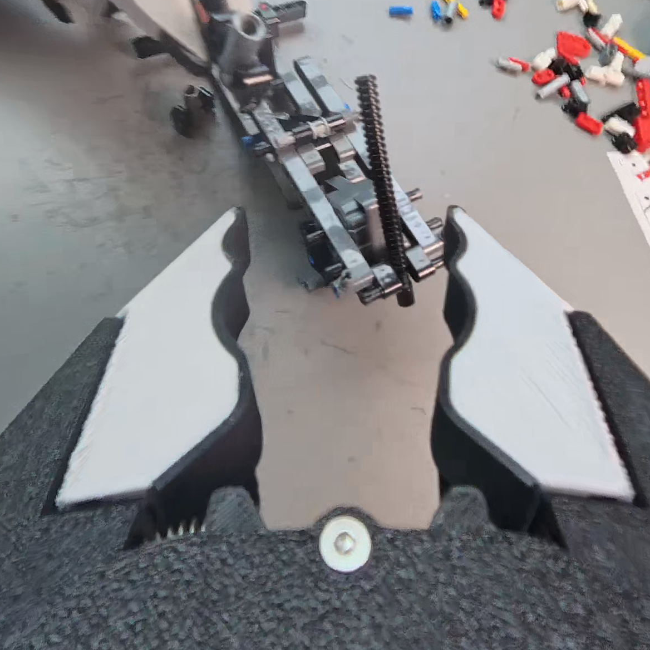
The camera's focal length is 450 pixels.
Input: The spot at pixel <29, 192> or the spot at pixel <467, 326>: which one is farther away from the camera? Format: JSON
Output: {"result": "spot at pixel <29, 192>"}
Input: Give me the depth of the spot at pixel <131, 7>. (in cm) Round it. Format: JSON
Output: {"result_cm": 11}
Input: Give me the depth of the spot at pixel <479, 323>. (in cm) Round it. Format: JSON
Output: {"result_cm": 9}
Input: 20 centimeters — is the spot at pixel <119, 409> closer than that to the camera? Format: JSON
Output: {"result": true}
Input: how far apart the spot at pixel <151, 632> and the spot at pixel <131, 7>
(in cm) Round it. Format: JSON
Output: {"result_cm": 14}
